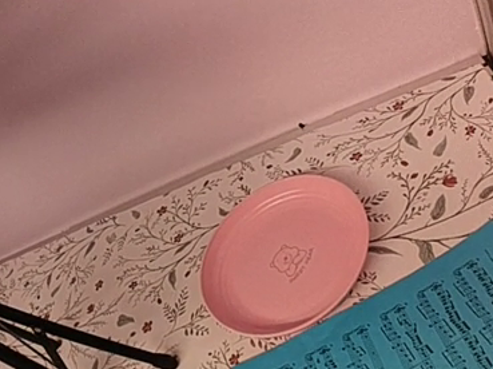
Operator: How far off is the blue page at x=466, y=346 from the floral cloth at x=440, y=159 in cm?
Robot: 21.2 cm
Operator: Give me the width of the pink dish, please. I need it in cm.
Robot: 19.3 cm
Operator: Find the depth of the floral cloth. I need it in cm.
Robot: 44.3 cm
